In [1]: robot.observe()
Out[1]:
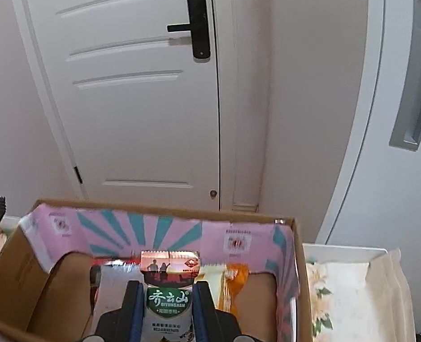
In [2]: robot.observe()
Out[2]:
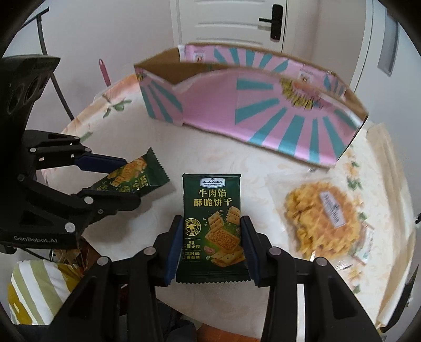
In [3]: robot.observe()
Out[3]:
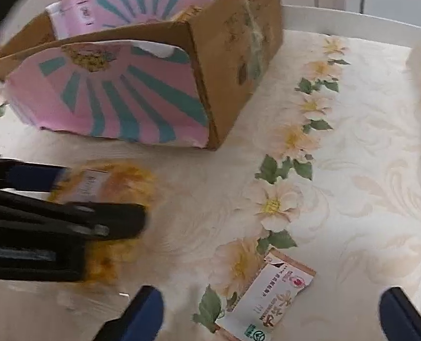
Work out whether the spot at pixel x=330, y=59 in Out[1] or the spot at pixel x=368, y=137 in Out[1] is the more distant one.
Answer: The spot at pixel x=330, y=59 in Out[1] sits farther back.
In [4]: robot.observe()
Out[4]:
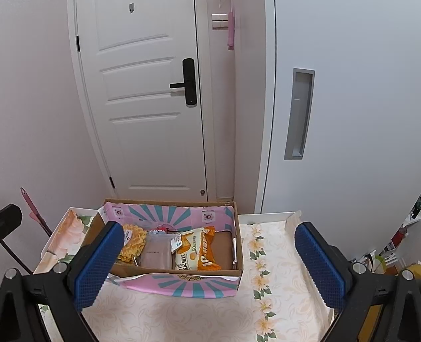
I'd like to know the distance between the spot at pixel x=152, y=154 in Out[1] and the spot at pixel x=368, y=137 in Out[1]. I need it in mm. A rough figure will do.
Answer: It's about 1091 mm.
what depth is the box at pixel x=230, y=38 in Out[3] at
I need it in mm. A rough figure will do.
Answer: Estimated at 188 mm.
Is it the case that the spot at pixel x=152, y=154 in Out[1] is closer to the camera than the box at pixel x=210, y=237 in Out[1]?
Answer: No
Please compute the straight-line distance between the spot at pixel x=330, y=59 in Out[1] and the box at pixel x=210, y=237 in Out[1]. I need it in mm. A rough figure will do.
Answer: I'd say 277 mm.
